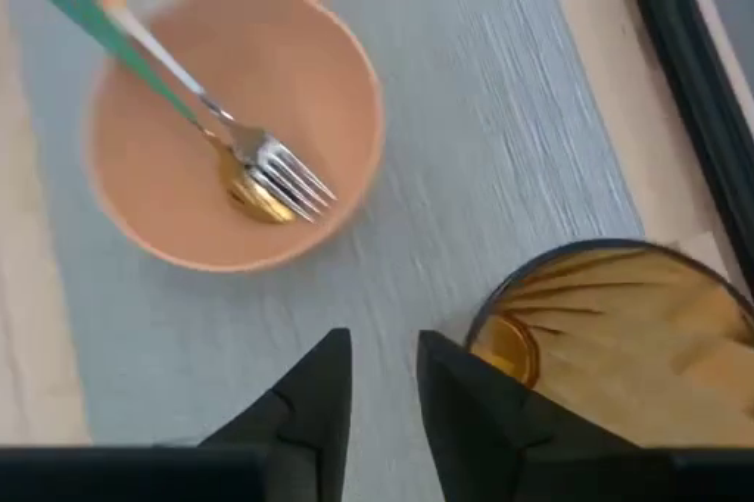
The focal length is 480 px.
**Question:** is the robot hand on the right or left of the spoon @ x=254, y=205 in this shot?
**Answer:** right

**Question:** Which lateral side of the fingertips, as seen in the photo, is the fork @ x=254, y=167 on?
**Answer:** left

